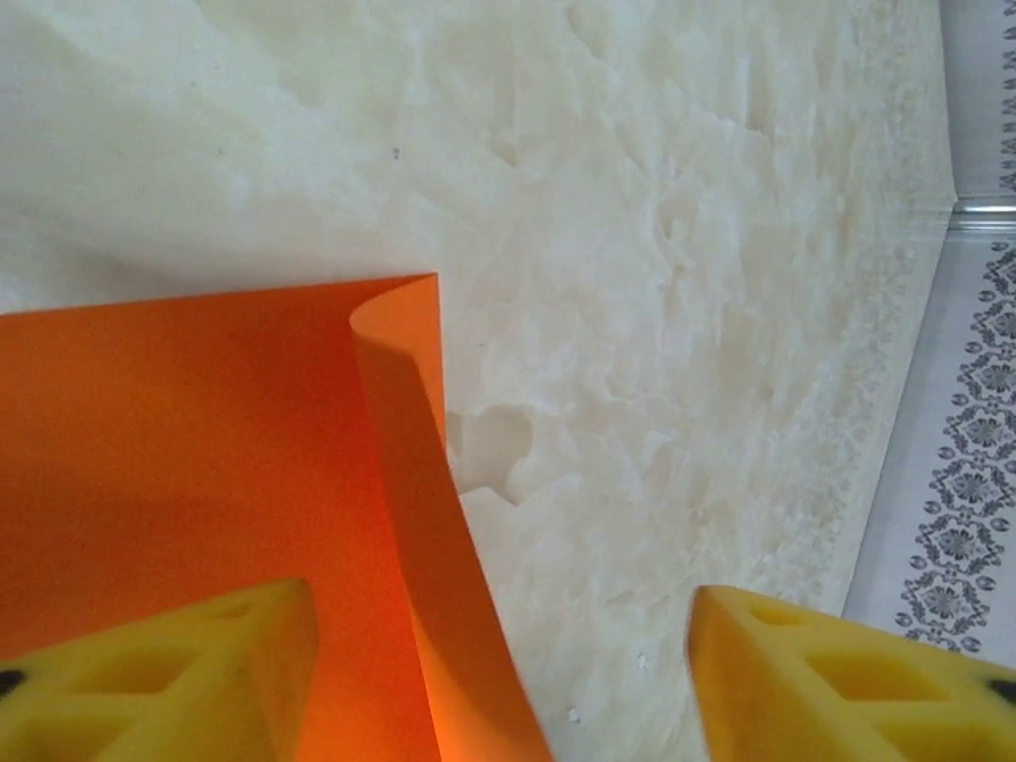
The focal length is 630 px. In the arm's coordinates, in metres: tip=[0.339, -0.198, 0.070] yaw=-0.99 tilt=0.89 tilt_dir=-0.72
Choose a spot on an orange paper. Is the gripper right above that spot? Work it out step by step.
Orange paper: at (207, 445)
Where the gripper would land: (308, 515)
Error right in the picture ≈ -0.017 m
Error up in the picture ≈ 0.020 m
Picture right, in the arm's axes = (cos(yaw), sin(yaw)) = (cos(-0.99), sin(-0.99)) = (0.549, -0.836)
Picture up, in the arm's axes = (-sin(yaw), cos(yaw)) = (0.836, 0.549)
Move = error right · picture right + error up · picture up = -0.017 · (0.549, -0.836) + 0.020 · (0.836, 0.549) = (0.007, 0.025) m
Target = tip + move = (0.339, -0.198) + (0.007, 0.025) = (0.346, -0.173) m
Length of the move = √(0.007² + 0.025²) = 0.026 m
Lined up (within 0.02 m)? 0.026 ≥ 0.02, so no
